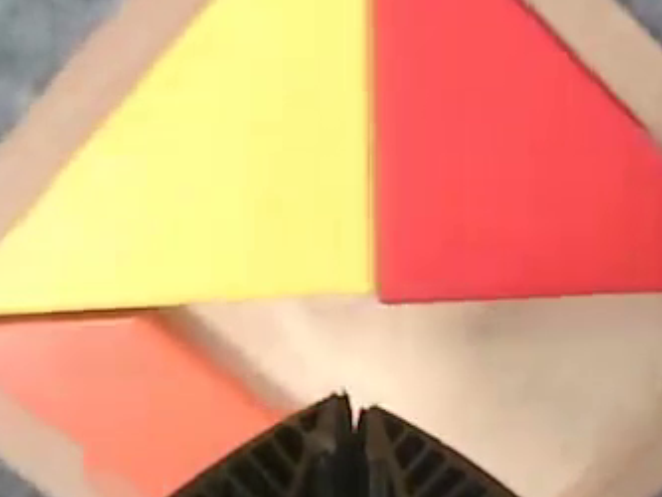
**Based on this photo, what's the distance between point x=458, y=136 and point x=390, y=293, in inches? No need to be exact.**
1 inch

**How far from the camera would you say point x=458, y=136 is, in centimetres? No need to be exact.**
14 centimetres

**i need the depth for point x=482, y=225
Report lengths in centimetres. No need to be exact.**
14 centimetres

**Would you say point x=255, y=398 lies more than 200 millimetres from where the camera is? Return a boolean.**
false

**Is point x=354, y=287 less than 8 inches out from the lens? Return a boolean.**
true

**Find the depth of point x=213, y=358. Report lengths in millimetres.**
157 millimetres

